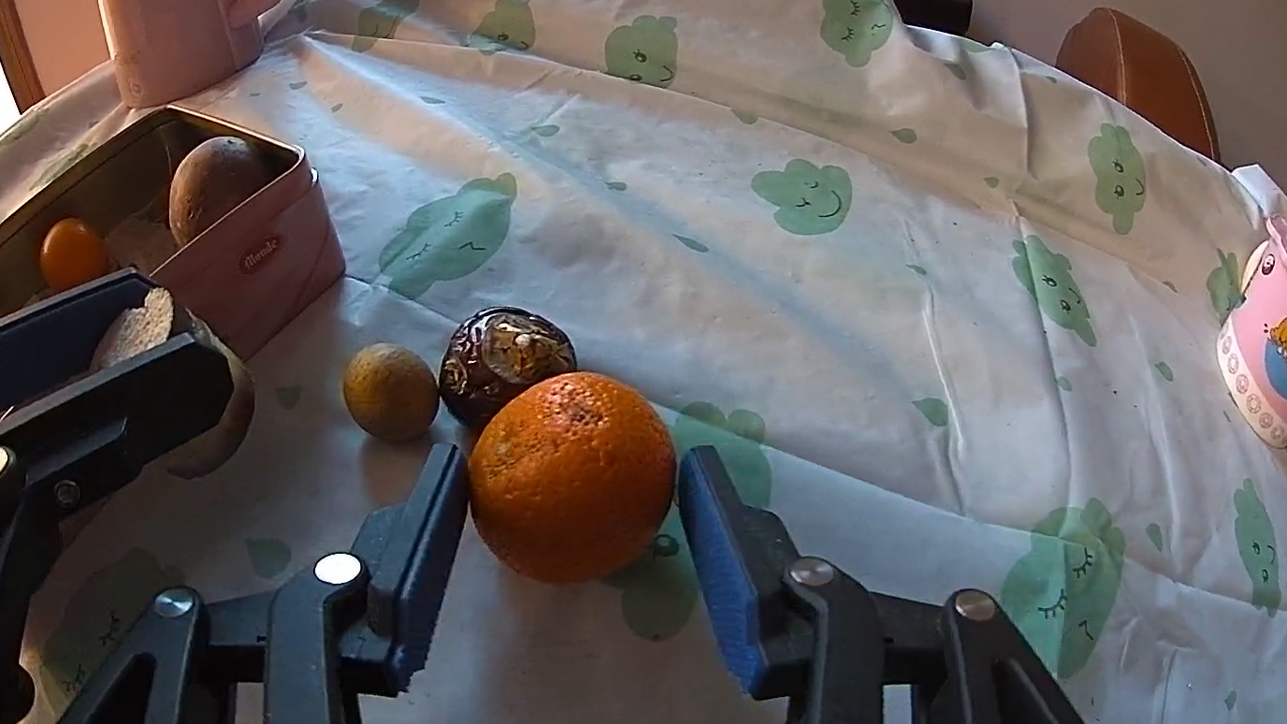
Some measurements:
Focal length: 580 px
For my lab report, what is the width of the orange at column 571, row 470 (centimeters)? roughly 4.3 cm
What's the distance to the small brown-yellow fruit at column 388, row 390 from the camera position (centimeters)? That's 13.8 cm.
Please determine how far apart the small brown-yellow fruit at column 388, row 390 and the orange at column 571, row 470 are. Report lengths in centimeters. Somewhere around 5.9 cm.
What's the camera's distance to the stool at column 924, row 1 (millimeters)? The camera is 1349 mm from the stool at column 924, row 1.
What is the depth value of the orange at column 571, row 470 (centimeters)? Estimated at 10.2 cm.
